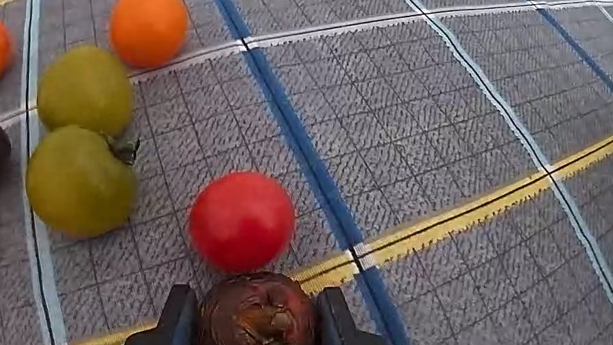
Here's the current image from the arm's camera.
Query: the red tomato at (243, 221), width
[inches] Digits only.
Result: 1.2
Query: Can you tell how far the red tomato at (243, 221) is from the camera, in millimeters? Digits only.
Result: 114
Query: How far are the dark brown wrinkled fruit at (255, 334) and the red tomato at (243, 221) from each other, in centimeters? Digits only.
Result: 3.0
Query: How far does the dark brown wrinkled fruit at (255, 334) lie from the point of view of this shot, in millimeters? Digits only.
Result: 103
